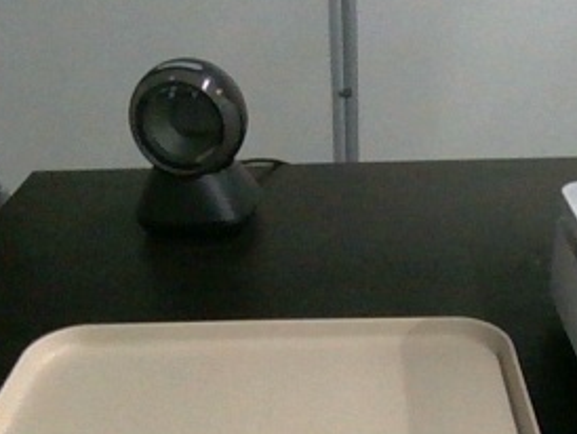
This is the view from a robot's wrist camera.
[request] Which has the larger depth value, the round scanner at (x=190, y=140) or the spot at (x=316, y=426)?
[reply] the round scanner at (x=190, y=140)
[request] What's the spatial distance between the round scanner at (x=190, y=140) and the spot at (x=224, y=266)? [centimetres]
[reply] 11.4 cm
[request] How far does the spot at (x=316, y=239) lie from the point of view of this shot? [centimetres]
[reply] 69.9 cm
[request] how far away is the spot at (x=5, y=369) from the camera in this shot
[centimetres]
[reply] 54.9 cm
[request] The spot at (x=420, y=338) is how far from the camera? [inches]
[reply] 21.2 in
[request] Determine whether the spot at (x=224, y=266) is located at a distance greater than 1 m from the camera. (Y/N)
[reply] N
